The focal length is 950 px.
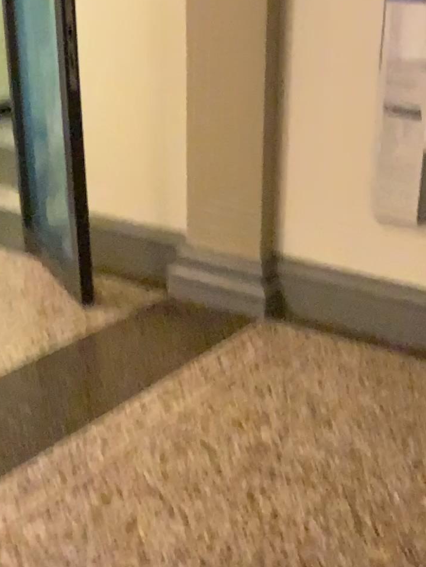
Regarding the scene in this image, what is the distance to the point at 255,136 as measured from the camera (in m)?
3.76

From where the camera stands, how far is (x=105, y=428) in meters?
3.14

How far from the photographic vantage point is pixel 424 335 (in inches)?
143

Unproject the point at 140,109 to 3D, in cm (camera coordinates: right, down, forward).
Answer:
(-30, -73, 414)

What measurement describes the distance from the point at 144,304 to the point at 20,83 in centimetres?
120

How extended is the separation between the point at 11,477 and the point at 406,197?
68.3 inches

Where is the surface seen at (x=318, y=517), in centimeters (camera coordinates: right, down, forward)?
(30, 67, 266)

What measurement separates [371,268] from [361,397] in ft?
1.90

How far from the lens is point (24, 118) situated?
180 inches

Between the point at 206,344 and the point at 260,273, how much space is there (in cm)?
38

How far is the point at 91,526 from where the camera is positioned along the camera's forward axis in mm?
2620

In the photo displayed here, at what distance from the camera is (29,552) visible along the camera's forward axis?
2511 mm

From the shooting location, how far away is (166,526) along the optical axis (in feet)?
8.59

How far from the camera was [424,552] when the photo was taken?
2489 mm

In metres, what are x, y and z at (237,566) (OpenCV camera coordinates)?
(0.06, 0.75, 2.45)

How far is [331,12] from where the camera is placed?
3.52 metres
